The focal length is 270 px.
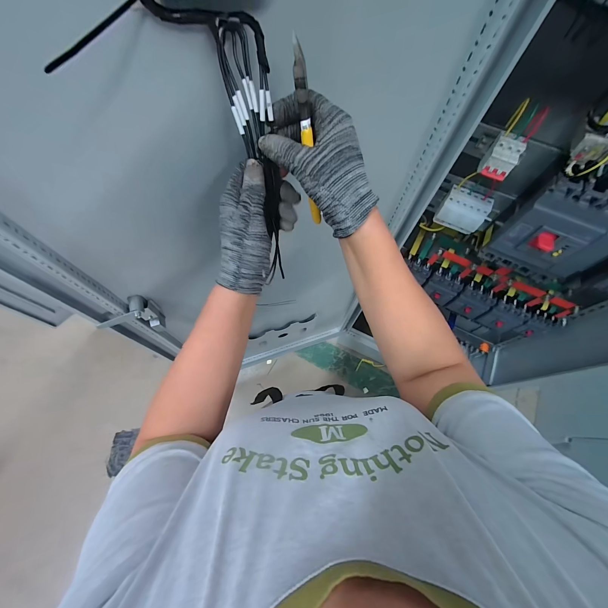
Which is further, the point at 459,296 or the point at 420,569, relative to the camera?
the point at 459,296

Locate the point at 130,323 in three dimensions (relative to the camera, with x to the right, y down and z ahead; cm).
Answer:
(-36.6, 4.0, 57.2)

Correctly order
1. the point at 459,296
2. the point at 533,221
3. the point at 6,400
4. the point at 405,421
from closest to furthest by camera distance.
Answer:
the point at 405,421
the point at 533,221
the point at 459,296
the point at 6,400

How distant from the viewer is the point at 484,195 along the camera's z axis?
2.265 feet

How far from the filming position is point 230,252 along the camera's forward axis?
0.284m

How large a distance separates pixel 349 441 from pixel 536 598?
0.128 metres

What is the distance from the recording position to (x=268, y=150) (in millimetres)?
264

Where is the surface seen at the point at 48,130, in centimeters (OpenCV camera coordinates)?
(-26.4, -18.0, 28.0)

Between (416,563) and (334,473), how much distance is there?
68 millimetres

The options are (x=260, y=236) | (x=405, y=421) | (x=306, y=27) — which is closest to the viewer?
(x=405, y=421)

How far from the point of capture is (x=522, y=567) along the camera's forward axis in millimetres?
145

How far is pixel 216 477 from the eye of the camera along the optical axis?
0.210 meters

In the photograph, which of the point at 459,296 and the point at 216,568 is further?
the point at 459,296

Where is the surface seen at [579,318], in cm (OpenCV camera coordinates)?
(88.4, 4.8, 86.7)

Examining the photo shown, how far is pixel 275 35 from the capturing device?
1.246ft

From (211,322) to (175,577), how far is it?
0.201 m

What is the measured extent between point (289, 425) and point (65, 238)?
1.312ft

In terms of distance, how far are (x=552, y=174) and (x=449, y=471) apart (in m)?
0.663

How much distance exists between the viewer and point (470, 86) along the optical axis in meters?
0.351

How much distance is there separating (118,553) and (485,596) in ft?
0.711

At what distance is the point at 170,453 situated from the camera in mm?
262

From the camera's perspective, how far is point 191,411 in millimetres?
304

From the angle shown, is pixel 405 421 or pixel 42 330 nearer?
pixel 405 421
